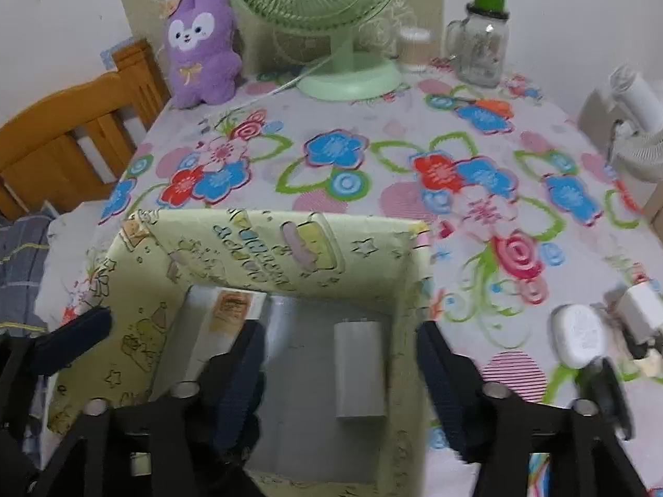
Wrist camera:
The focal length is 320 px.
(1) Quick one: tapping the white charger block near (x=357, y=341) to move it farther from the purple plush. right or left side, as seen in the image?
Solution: left
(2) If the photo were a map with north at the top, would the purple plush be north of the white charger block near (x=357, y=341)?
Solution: yes
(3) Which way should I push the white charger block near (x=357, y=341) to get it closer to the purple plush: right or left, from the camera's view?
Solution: left
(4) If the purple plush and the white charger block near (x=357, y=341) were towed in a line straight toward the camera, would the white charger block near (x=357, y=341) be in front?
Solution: yes
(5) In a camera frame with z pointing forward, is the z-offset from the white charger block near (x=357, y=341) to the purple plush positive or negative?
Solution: positive
